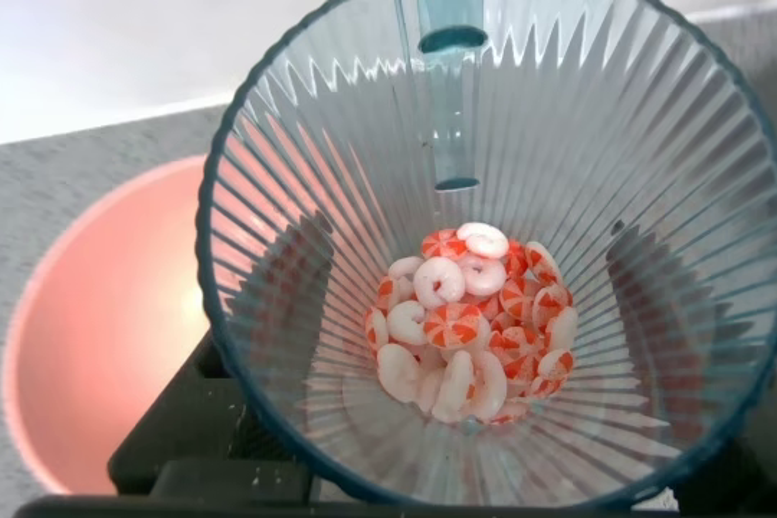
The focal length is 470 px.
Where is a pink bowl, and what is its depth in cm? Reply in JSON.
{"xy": [104, 359], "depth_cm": 20.8}
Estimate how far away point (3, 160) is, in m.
0.315
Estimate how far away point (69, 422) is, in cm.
18.3
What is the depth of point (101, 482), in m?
0.170
